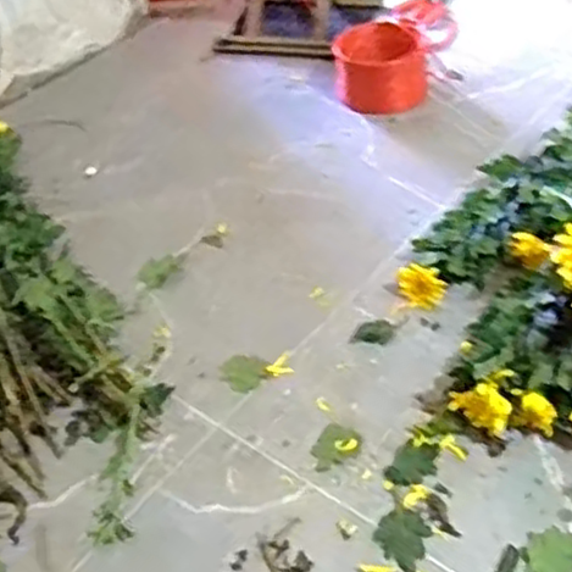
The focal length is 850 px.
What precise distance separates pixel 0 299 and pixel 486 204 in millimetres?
653

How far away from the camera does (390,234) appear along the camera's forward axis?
121.4 centimetres

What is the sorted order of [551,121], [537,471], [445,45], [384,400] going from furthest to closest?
[445,45], [551,121], [384,400], [537,471]

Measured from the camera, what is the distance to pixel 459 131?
1.383 meters

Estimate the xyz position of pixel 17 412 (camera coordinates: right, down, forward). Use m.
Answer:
(-0.320, 0.152, 1.032)

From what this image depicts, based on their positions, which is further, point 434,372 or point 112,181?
point 112,181

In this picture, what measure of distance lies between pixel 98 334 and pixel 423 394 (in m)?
0.417

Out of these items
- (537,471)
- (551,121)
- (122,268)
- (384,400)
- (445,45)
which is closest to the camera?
(537,471)

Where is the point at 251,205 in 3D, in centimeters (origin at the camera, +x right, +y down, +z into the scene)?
(-5.2, -12.4, 130.7)

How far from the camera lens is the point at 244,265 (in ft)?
3.929

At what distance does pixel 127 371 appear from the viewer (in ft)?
3.415

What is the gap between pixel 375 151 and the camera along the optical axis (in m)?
1.373

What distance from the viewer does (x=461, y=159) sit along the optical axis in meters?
1.358

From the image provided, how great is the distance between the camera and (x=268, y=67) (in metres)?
1.578

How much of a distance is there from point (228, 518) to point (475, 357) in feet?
1.055

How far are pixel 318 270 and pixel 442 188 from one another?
0.988 ft

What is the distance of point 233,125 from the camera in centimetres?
147.8

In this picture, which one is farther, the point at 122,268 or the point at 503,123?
the point at 503,123

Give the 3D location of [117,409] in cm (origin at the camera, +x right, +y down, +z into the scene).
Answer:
(-20.1, 14.7, 102.8)

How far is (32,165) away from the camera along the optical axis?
4.678 ft

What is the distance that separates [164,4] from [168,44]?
0.201 metres

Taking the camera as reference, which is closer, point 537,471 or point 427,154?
point 537,471

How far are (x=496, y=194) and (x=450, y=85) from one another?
352 mm
